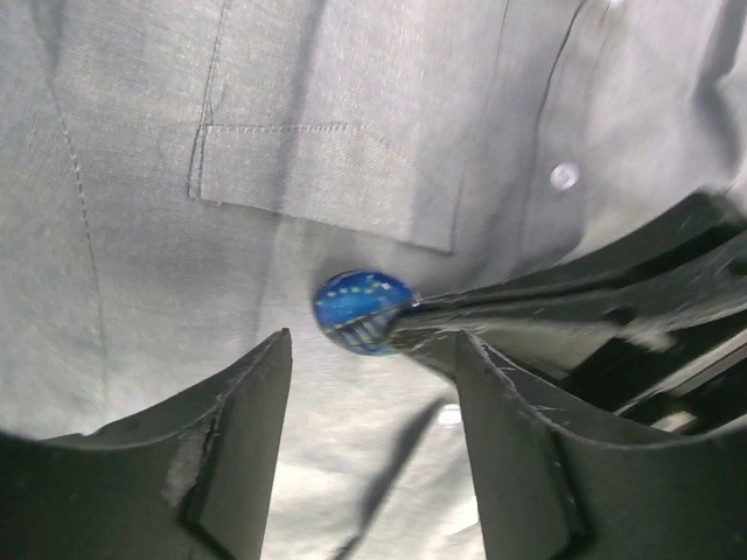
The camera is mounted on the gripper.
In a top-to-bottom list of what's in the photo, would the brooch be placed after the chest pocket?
yes
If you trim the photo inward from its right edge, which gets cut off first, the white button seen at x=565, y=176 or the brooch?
the white button
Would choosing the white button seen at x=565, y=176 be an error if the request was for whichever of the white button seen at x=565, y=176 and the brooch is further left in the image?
yes
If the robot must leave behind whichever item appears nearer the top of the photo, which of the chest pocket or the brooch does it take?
the brooch
